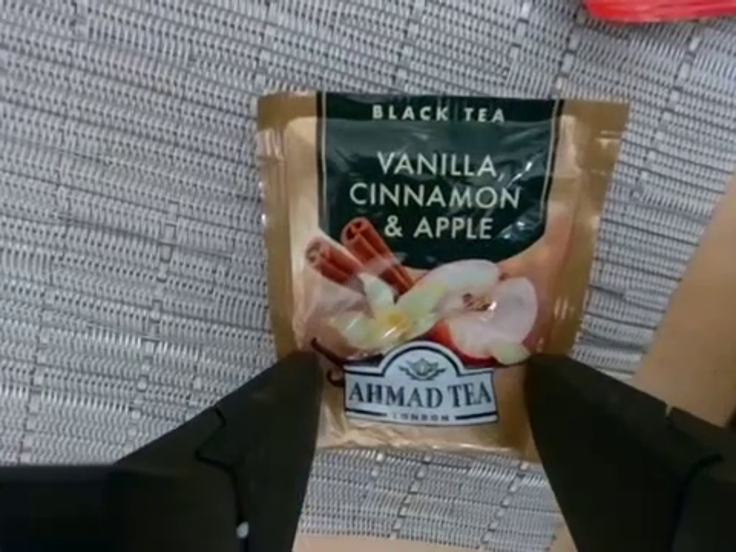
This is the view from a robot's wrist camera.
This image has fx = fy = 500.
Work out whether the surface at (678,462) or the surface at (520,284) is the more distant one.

The surface at (520,284)

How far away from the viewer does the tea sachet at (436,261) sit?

8.8 cm

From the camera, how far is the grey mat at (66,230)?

7.8 cm

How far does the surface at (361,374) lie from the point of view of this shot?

9.3 cm

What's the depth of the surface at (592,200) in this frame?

8.8 cm

